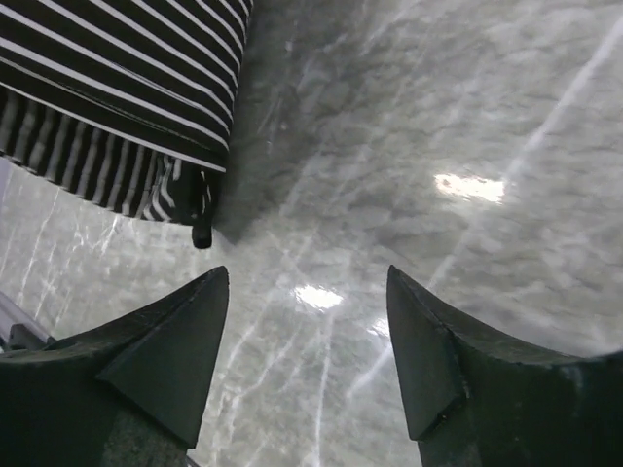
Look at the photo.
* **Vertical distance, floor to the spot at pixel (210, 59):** 54 mm
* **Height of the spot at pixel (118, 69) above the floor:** 104 mm
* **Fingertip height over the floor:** 73 mm
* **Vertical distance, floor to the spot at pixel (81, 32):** 121 mm
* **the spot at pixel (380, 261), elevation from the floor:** 0 mm
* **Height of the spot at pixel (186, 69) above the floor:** 70 mm
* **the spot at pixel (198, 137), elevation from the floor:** 56 mm
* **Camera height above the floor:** 195 mm
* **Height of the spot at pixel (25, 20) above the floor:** 140 mm
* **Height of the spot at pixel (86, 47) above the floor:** 119 mm
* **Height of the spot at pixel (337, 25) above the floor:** 0 mm
